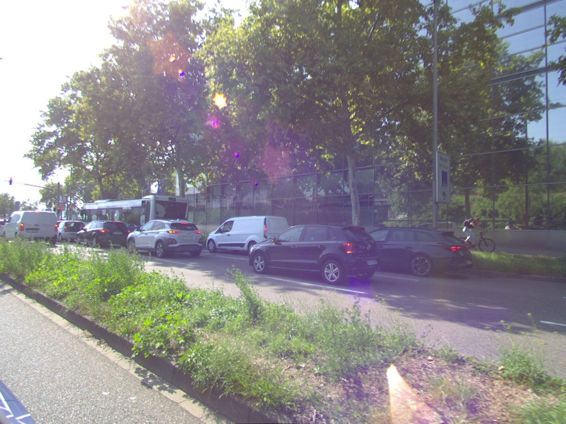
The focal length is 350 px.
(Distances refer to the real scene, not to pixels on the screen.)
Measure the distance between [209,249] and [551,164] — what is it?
60.5ft

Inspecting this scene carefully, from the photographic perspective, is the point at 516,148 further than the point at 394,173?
No

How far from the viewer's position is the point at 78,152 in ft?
104

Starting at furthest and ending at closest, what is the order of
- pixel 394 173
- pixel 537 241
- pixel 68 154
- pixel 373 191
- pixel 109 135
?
pixel 68 154, pixel 394 173, pixel 373 191, pixel 109 135, pixel 537 241

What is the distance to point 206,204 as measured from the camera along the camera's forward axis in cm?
3984

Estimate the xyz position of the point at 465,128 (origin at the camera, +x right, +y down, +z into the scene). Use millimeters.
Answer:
(8954, -4013, 17542)

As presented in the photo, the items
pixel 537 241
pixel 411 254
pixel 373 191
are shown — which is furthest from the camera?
pixel 373 191

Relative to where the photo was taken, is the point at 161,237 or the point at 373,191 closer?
the point at 161,237

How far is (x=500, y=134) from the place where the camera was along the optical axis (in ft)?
80.5

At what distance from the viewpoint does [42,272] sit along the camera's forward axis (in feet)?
22.5

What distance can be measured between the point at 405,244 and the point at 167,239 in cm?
872

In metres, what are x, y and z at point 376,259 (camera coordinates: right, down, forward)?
(2.18, 1.08, 8.32)

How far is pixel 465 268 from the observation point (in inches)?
391

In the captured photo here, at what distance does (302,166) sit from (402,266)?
12201mm

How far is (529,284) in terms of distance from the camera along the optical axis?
947cm

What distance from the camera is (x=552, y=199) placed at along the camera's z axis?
19.0 meters

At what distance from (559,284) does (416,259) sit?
367 centimetres

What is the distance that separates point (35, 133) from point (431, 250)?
37123 millimetres

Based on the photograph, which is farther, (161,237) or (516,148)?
(516,148)

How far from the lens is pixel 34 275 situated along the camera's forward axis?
7.32 meters

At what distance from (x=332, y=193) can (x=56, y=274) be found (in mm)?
28151

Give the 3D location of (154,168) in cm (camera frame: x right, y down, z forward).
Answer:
(-1105, -364, 3001)

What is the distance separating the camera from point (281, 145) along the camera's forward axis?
2023cm
